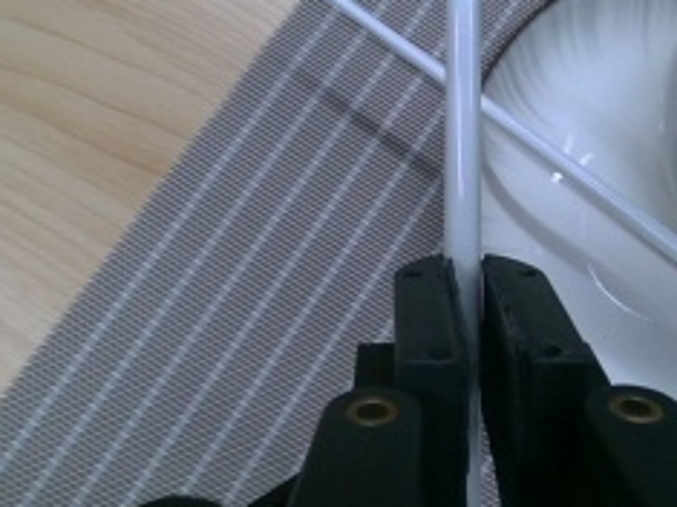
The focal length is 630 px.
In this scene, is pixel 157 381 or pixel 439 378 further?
pixel 157 381

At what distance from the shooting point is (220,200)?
0.214 metres

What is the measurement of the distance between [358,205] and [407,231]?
1.9cm

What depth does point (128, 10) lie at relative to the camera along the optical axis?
8.90 inches

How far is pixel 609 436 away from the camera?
6.2 cm

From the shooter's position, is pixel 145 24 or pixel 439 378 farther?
pixel 145 24

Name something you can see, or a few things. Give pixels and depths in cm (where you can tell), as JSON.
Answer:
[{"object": "placemat", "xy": [220, 306], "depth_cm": 20.9}, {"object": "plate", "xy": [586, 76], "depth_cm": 20.7}, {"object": "white chopstick", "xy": [462, 90]}]

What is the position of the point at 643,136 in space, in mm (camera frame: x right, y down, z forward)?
(106, -41, 206)

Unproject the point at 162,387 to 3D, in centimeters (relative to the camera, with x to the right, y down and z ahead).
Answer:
(-5.5, 4.3, 20.5)

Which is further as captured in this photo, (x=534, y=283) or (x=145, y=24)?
(x=145, y=24)

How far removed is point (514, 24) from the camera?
0.222 m

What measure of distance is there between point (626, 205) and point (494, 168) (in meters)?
0.048

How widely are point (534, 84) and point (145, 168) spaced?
13.2cm

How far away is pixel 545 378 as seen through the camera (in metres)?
0.070

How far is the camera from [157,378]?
206mm

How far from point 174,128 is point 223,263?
0.050 m

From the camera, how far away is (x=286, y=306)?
208 millimetres

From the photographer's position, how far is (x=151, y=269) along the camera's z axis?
0.211m
